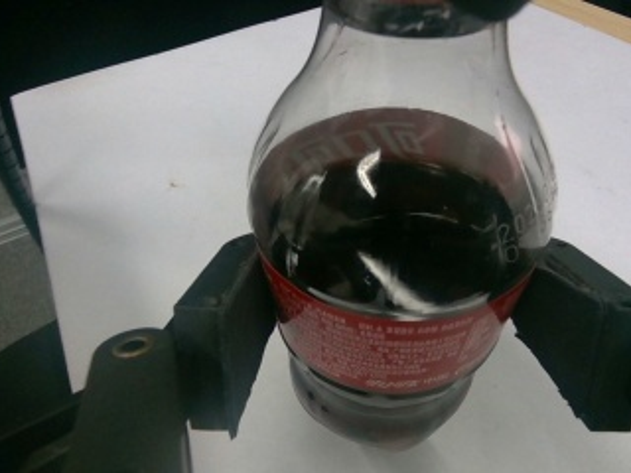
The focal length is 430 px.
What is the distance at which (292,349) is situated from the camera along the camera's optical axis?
0.308 feet

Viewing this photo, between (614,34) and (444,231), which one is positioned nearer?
(444,231)

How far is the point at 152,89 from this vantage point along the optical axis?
0.39 meters

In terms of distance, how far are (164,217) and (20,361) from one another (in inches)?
6.00

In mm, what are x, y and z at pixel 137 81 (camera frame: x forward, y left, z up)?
(397, 158, 138)

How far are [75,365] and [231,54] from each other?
1.025 feet

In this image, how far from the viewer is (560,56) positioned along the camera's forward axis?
1.159 ft

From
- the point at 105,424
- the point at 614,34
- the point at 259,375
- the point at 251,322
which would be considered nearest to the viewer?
the point at 105,424

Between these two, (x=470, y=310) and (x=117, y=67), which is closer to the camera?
(x=470, y=310)

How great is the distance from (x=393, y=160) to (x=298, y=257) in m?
0.02

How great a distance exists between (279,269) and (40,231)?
0.26 m

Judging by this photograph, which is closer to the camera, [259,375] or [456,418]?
[456,418]

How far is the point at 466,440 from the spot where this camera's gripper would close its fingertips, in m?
0.10

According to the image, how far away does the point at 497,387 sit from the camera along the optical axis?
7.06 inches

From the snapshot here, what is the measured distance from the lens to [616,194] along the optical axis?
0.24 meters

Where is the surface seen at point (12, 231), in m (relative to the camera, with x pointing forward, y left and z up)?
(1.216, 0.804, 0.013)

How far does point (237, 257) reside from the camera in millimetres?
91

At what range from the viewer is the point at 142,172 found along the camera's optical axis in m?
0.31

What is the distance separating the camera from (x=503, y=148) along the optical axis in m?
0.07

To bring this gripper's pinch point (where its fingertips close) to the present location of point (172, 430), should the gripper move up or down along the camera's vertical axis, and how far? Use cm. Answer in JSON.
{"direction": "down", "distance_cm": 1.9}

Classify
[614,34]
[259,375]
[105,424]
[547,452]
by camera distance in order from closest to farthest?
[105,424] → [547,452] → [259,375] → [614,34]

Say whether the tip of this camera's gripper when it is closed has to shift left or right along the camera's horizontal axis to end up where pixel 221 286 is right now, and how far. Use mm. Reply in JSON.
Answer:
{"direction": "left", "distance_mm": 36}

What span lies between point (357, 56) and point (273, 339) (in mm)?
165

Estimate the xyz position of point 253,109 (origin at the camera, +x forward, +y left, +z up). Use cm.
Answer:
(34.8, 4.9, 10.2)

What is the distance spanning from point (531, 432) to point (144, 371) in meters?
0.16

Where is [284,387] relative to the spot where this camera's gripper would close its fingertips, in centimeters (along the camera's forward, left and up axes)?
(8.1, 3.2, -6.1)

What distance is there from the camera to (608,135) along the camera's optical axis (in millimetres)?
279
